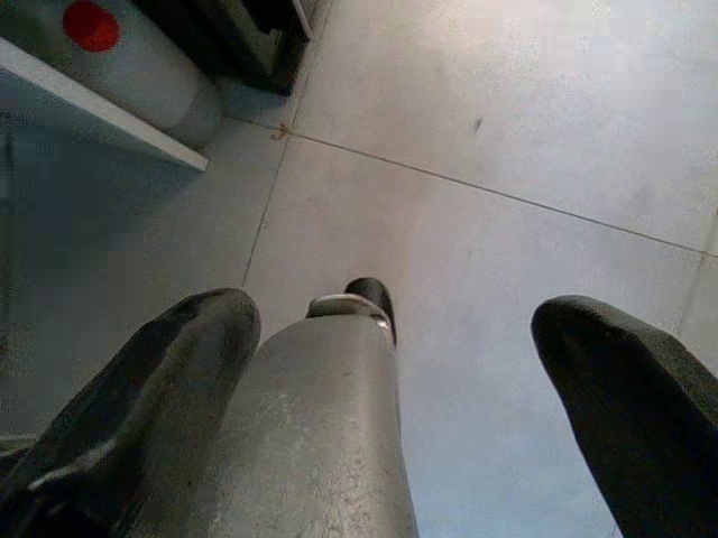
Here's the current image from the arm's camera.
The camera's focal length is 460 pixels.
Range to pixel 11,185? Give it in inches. 26.7
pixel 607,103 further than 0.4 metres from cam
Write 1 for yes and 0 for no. 1
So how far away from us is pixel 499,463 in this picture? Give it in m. 0.586
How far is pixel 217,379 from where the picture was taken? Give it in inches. 3.2
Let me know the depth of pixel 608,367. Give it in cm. 7.6
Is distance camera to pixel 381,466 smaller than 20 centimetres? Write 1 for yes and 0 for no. 1
